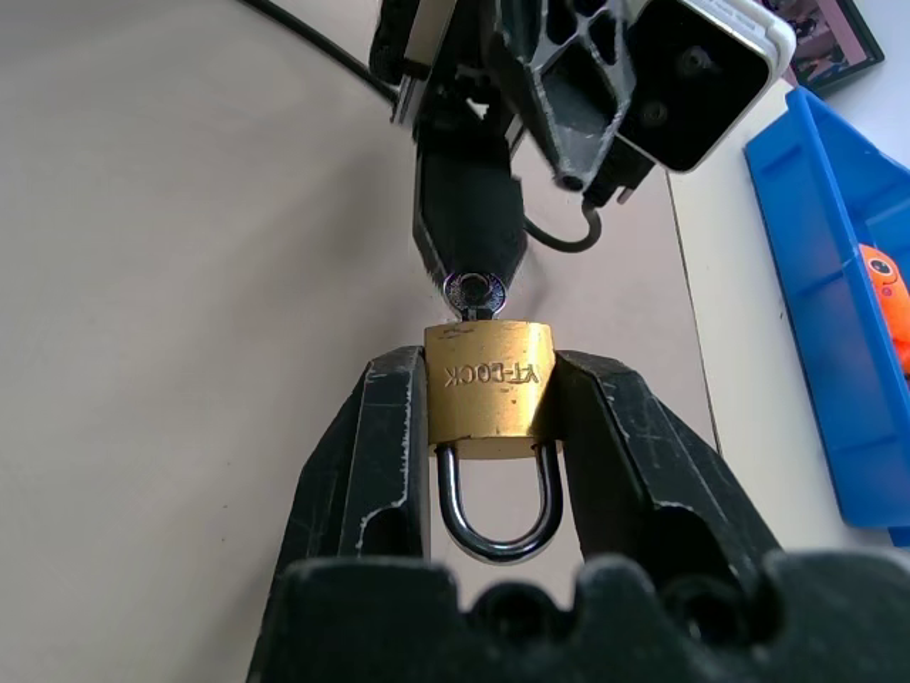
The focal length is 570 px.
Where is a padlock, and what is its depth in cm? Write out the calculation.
Position in the image: (488, 366)
Endpoints: (488, 320), (499, 563)
Size in the image = √((499 - 488)² + (563 - 320)²) = 243 px
True size ≈ 4.0 cm
Distance = focal length × true size / size in the image = 570 × 4.0 / 243 = 9.4 cm
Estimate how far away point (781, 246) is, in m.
0.440
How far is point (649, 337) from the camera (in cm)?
31.6
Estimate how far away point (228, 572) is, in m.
0.162
